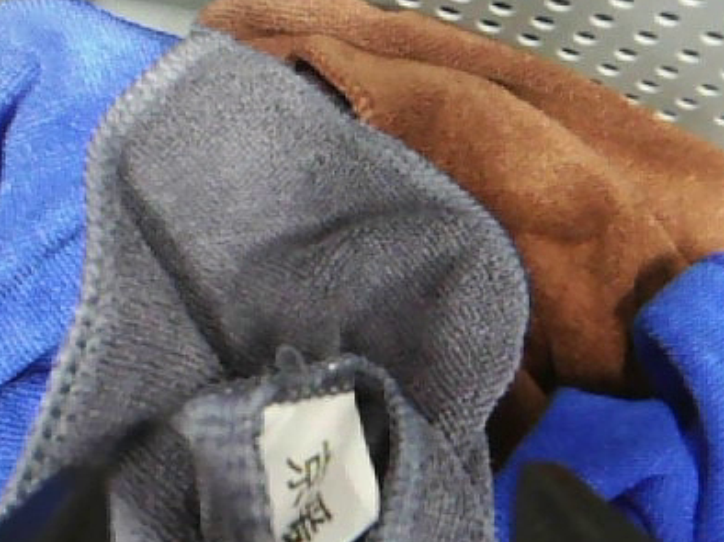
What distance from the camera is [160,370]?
0.142 meters

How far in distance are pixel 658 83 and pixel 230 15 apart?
10.4 centimetres

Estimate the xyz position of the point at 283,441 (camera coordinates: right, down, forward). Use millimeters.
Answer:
(-12, 27, 141)

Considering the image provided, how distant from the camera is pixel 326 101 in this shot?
18.4 cm

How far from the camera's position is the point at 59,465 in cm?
13.3

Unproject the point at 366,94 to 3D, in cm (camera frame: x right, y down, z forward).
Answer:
(0.1, -3.9, 20.4)

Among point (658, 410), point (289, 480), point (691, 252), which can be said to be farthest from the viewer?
point (691, 252)

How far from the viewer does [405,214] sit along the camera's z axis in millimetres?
180

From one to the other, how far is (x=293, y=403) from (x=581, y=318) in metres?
0.103

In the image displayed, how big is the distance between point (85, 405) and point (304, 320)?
4.6cm

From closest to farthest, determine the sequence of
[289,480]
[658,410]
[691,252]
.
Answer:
[289,480] → [658,410] → [691,252]

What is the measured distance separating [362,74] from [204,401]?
0.328ft

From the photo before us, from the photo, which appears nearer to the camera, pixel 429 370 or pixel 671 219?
pixel 429 370

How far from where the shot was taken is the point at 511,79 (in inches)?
8.98

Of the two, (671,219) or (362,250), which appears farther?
(671,219)

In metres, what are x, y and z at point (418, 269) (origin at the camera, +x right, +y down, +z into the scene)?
(0.011, 0.000, 0.176)

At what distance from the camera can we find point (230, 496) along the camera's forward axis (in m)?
0.131

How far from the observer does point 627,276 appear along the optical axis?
22.4cm

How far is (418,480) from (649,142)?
0.430 ft

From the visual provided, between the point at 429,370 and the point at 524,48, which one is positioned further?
the point at 524,48

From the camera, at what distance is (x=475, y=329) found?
0.553 feet

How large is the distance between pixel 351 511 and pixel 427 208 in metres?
0.067

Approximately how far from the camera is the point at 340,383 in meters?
0.150
